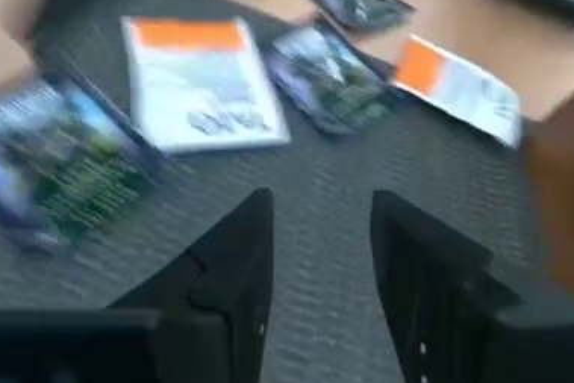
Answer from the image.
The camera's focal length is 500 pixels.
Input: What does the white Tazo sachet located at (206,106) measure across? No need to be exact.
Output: 7 centimeters.
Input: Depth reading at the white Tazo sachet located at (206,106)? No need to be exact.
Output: 24 centimeters.
